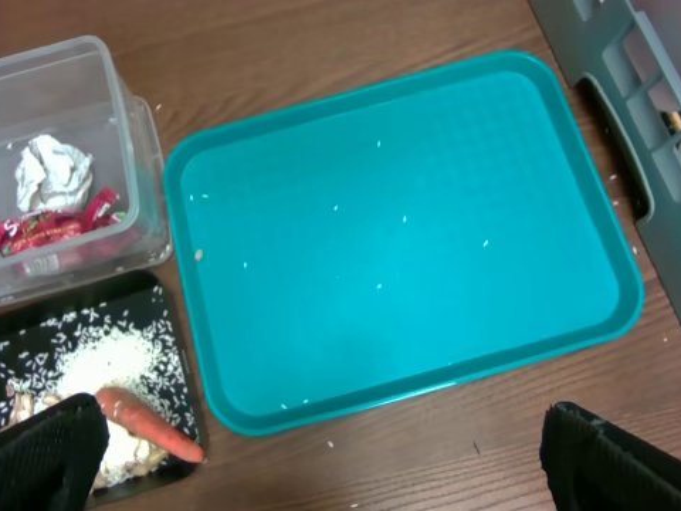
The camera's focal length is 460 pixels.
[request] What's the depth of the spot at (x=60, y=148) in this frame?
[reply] 42.3cm.
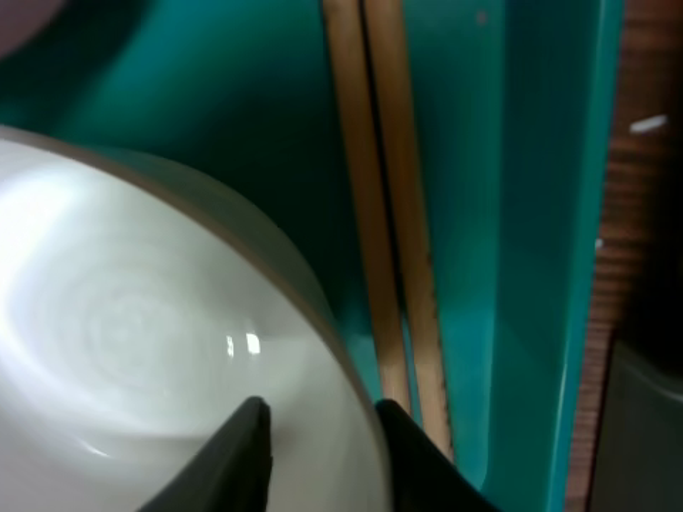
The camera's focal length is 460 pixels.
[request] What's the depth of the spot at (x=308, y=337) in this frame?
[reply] 10.4cm.
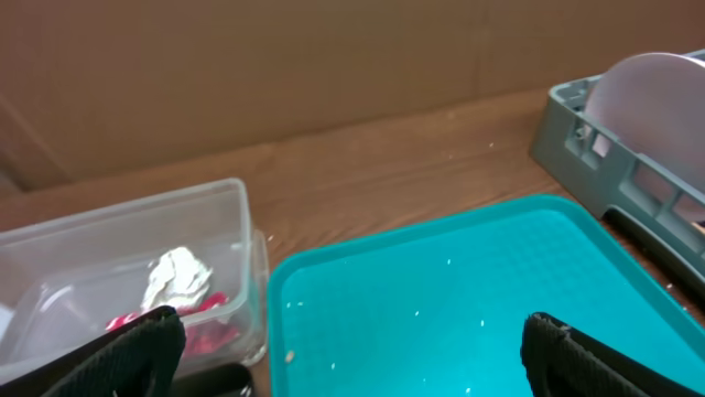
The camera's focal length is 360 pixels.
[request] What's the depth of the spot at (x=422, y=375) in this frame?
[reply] 34.7cm.
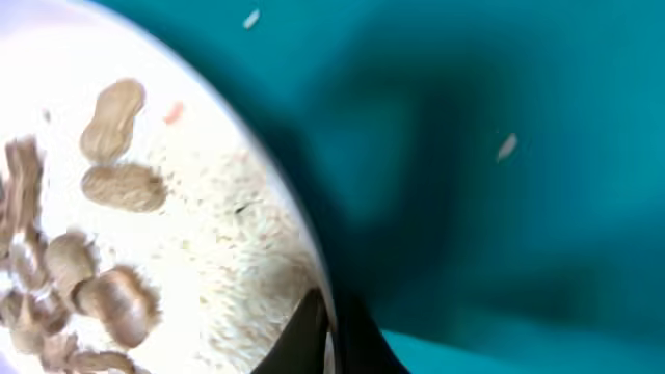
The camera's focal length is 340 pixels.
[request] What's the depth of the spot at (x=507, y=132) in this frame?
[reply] 7.7cm.
